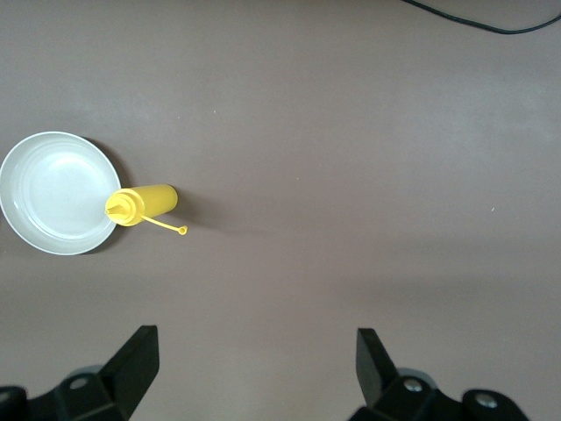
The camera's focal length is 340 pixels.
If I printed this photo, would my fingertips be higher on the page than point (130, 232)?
No.
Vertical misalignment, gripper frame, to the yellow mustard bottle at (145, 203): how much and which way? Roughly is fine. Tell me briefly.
A correction of 0.04 m up.
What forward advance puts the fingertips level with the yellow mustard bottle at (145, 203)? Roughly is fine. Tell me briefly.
Estimated 0.28 m.
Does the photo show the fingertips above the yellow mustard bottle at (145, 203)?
No.
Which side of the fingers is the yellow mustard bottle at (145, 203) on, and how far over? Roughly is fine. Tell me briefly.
Close to 0.16 m to the left.
